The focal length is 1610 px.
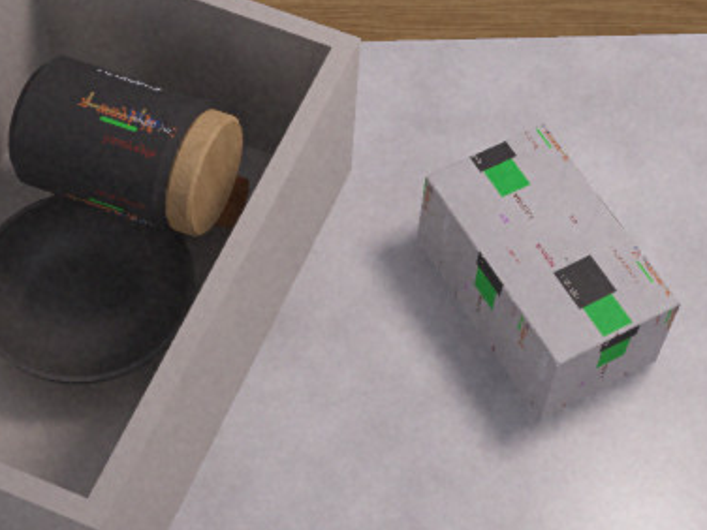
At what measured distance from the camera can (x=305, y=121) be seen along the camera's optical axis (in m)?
0.816

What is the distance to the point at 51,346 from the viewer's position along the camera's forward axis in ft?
2.853

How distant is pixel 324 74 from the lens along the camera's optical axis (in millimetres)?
832

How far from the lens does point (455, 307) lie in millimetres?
901

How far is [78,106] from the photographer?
82.0cm

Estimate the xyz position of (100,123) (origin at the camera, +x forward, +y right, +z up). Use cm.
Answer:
(81.6, -12.8, 7.2)

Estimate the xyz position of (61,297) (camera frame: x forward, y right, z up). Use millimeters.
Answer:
(886, -161, -18)

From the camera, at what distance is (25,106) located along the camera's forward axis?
0.824 metres

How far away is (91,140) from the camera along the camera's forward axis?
0.816 metres

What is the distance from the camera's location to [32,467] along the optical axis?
2.745 ft

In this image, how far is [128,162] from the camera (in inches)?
31.97

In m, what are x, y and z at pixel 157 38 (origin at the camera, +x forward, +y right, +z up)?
(0.897, -0.109, 0.126)
